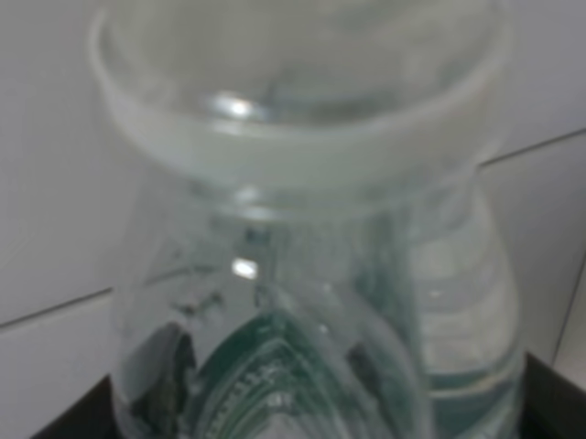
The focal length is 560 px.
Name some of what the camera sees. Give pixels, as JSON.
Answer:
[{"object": "drink", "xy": [302, 302]}]

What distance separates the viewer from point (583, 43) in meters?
0.21
